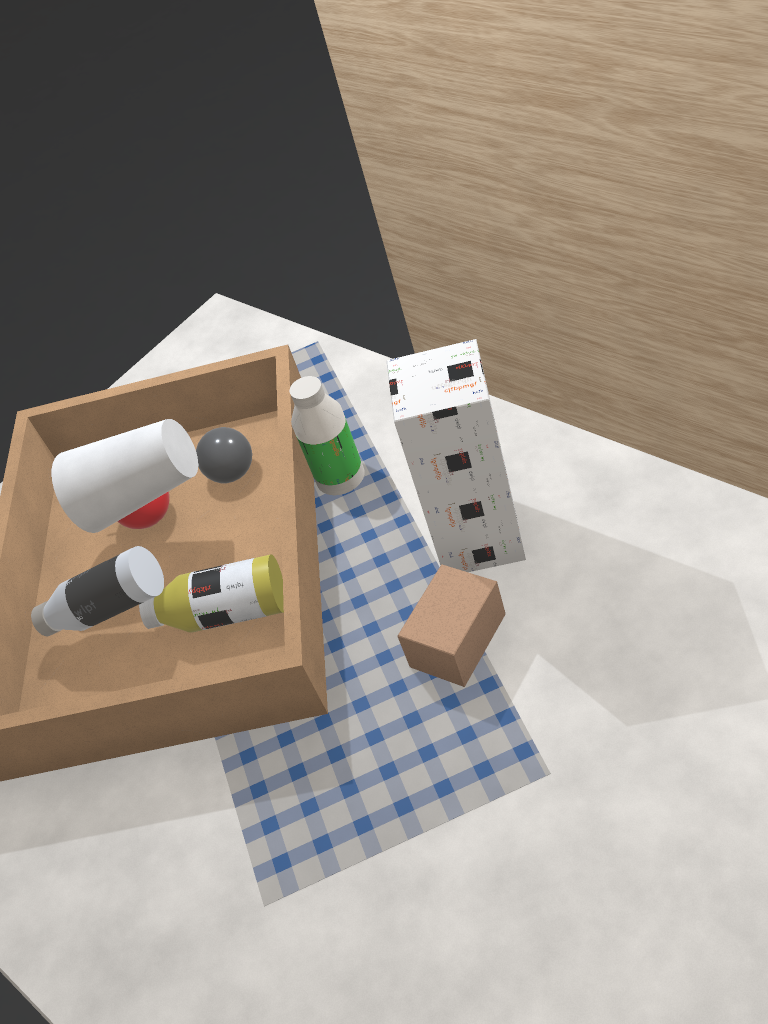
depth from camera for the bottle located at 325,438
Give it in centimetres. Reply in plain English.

103.5 centimeters or so.

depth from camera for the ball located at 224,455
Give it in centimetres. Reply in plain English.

109.5 centimeters or so.

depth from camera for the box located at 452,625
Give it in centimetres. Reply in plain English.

89.8 centimeters or so.

